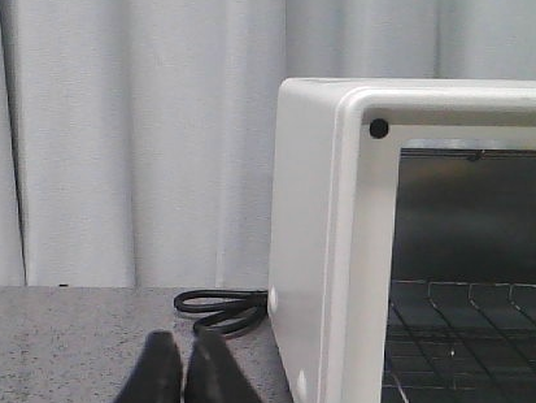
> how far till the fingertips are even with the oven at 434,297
About 27.5 cm, forward only.
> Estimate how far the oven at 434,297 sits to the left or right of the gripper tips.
It's 16.9 cm to the right.
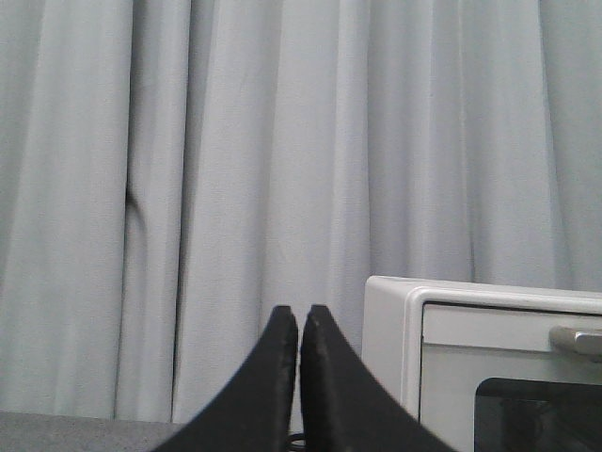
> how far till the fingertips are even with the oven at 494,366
About 13.4 cm, forward only.
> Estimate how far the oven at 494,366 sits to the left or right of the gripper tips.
It's 11.9 cm to the right.
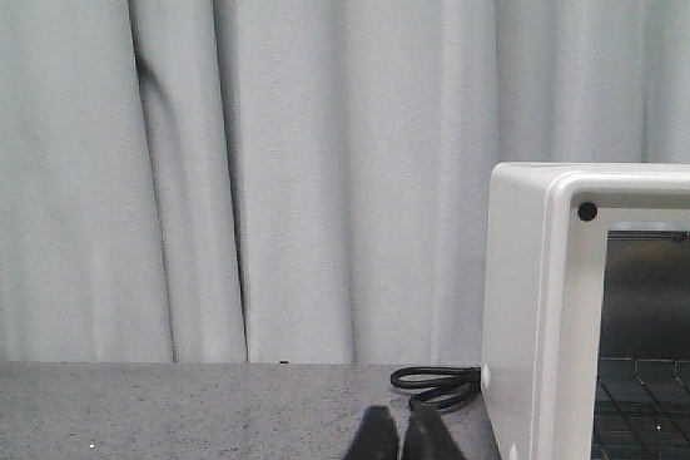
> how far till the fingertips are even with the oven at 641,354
About 28.8 cm, forward only.
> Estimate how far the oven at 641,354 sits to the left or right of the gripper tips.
It's 17.2 cm to the right.
